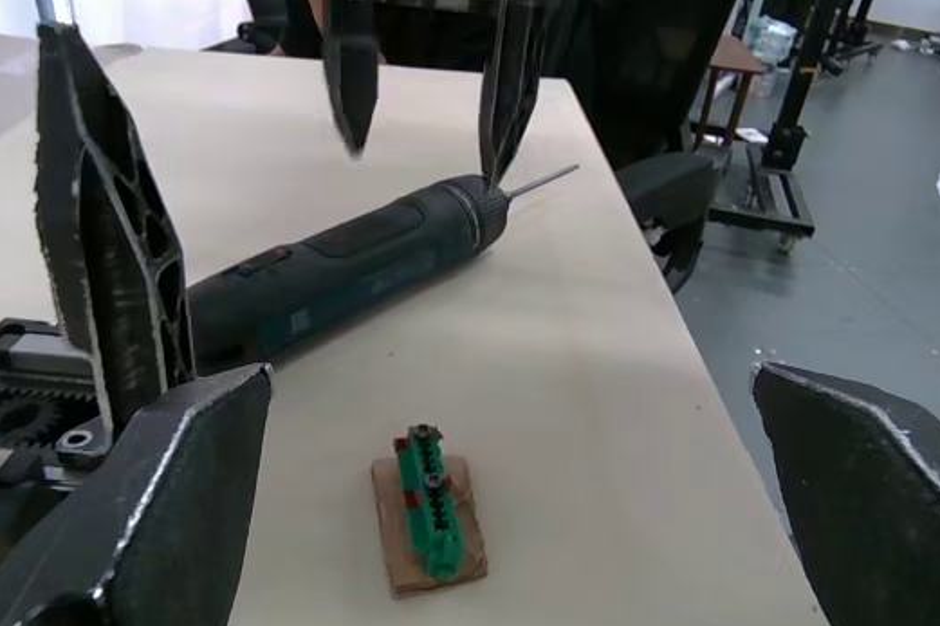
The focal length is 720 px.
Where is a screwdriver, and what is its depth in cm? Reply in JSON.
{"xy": [300, 289], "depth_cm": 25.9}
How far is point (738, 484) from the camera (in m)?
0.231
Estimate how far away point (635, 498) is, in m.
0.223
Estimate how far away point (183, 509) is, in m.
0.069
